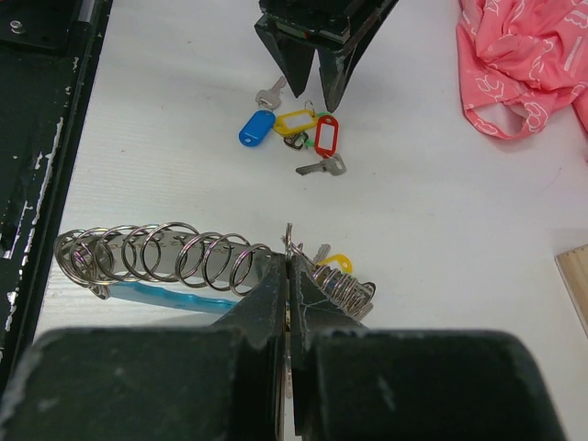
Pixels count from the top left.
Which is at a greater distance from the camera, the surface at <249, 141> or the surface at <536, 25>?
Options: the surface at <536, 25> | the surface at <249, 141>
the surface at <536, 25>
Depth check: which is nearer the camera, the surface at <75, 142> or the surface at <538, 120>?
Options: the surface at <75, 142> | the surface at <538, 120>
the surface at <75, 142>
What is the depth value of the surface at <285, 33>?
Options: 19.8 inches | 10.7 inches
10.7 inches
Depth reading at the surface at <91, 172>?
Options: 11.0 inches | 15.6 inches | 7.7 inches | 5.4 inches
11.0 inches
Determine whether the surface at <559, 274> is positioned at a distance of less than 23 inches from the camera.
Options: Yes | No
Yes
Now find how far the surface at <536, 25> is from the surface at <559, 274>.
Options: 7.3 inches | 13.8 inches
13.8 inches
